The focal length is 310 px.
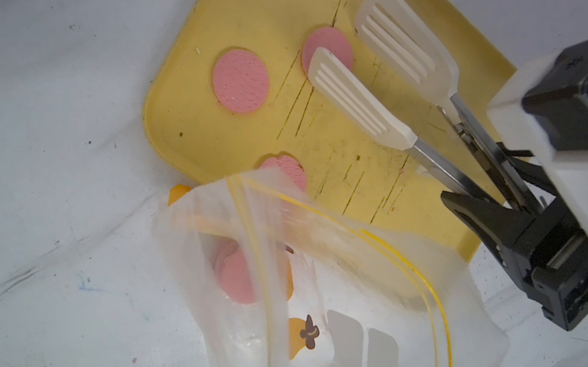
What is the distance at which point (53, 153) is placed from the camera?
20.1 centimetres

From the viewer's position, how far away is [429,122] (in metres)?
0.292

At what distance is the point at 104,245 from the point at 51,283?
4.6cm

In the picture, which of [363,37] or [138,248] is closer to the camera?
[138,248]

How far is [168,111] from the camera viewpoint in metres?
0.221

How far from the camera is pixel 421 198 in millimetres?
297

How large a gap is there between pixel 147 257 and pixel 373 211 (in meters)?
0.191

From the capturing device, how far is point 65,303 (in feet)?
0.686

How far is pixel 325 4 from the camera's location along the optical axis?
0.254 m

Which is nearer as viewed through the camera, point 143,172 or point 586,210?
point 586,210

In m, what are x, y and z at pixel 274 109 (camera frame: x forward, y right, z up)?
(0.247, -0.017, 0.053)

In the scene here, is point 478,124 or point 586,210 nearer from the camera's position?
point 586,210

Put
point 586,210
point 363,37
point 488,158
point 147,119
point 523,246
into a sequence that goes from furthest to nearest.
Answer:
point 363,37 → point 488,158 → point 147,119 → point 523,246 → point 586,210

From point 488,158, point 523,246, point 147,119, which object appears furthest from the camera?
point 488,158

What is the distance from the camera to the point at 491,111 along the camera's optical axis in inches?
6.38

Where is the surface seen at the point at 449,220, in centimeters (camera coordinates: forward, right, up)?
(30.8, 14.2, -3.4)

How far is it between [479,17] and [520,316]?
285 millimetres

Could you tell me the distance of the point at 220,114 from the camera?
23.4cm

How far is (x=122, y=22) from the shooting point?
210mm

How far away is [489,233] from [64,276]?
29.0 centimetres

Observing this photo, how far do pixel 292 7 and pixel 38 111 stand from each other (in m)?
0.192

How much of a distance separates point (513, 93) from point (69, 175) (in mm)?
261

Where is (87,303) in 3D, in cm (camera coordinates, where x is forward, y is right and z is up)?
(21.4, -15.7, -8.6)
